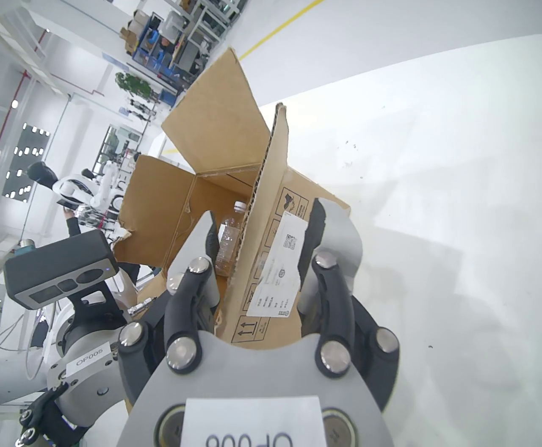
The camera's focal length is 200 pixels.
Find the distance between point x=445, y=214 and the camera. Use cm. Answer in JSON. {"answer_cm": 22.5}
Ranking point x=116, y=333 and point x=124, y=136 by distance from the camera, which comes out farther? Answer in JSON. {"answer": "point x=124, y=136"}
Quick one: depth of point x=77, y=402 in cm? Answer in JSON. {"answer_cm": 13.7}
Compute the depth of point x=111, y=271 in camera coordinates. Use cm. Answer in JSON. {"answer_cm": 16.5}
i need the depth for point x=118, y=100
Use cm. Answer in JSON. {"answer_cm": 568.2}
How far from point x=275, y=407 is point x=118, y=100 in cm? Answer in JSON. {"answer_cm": 782.8}
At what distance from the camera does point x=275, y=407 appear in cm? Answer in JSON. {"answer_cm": 4.8}
